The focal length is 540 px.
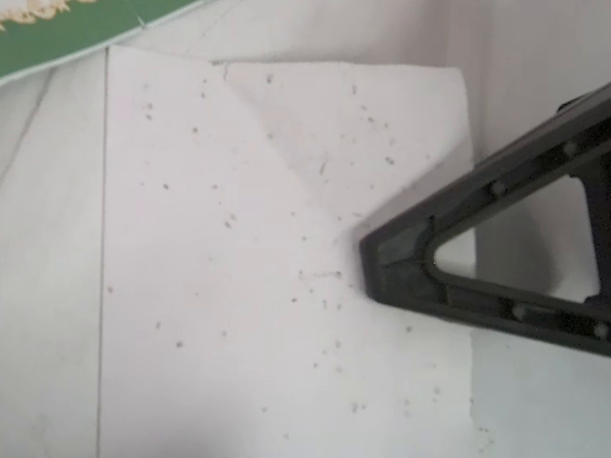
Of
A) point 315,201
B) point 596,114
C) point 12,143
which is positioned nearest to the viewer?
point 12,143

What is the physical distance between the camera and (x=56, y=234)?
0.331 ft

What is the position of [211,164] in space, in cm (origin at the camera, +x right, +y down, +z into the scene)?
(-2.3, -1.4, 12.5)

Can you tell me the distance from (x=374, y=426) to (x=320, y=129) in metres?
0.071

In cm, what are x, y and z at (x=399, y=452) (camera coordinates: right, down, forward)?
(2.1, 5.1, 13.8)

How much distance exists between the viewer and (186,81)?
0.127 m

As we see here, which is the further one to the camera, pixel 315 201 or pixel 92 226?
pixel 315 201

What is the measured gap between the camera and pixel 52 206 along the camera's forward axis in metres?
0.102

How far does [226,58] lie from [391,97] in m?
0.054

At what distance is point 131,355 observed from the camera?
0.104m

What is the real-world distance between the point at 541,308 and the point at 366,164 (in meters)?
0.053

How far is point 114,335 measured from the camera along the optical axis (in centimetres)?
10.3

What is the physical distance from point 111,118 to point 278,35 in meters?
0.055

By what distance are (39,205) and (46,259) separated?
0.034 feet

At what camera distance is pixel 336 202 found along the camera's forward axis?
14.4cm

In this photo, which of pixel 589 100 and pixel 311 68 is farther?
pixel 311 68

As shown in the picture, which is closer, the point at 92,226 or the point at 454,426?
the point at 92,226

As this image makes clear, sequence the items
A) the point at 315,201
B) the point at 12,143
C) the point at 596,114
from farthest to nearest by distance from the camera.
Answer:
the point at 315,201 → the point at 596,114 → the point at 12,143

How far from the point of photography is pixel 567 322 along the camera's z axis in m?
0.134

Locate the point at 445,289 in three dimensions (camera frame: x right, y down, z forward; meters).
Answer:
(0.031, 0.013, 0.134)

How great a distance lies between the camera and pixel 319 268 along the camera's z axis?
13.6 centimetres

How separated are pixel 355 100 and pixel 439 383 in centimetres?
7.5

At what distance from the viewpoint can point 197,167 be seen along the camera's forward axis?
0.404 ft
